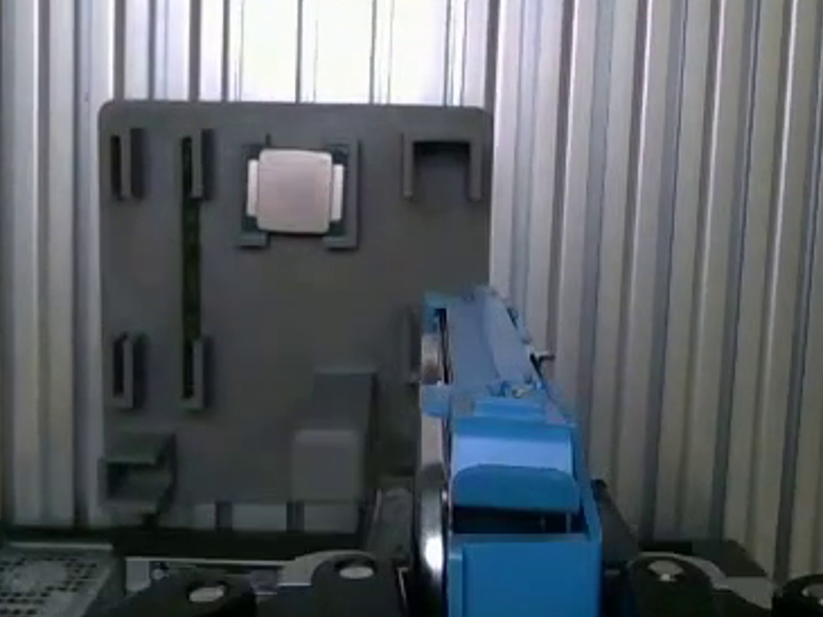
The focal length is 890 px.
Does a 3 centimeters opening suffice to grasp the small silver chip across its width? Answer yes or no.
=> no
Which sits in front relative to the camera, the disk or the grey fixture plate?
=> the disk
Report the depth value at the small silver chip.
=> ~45.8 centimeters
